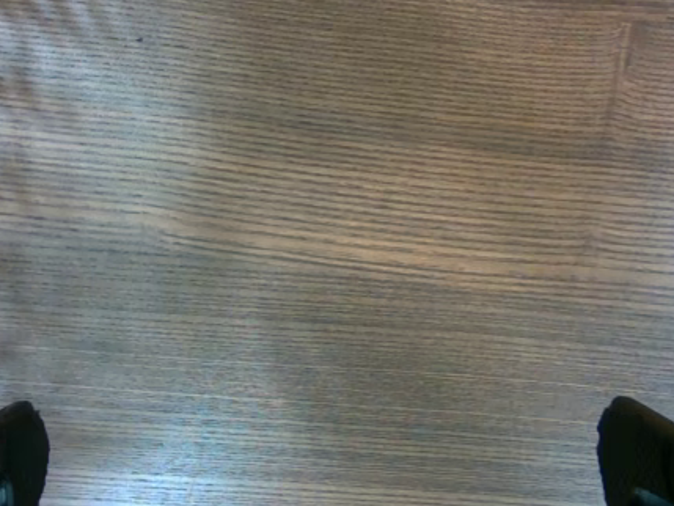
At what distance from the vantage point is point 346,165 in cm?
18.7

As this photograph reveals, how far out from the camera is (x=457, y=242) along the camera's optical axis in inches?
7.48

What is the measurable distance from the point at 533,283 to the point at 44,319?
18.8 centimetres

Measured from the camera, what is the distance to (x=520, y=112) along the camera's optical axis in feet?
0.602

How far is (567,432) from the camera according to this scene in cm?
20.0

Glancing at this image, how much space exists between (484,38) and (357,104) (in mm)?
51

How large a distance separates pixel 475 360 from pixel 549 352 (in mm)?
28

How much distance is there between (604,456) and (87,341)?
0.180m

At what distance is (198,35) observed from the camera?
181 millimetres

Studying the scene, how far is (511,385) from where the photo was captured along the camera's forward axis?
19.7 cm

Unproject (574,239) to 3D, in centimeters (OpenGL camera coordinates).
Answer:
(8.8, 0.5, -19.0)

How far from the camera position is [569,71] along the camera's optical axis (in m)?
0.182

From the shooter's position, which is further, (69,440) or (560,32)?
(69,440)

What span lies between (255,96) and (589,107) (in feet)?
0.397

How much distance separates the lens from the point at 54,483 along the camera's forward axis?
20.5cm

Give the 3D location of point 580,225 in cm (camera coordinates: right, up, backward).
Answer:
(9.0, 1.0, -18.9)

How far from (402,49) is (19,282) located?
168 millimetres

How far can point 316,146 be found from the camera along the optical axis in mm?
186

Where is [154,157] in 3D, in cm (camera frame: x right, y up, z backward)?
(-6.7, 3.5, -18.7)
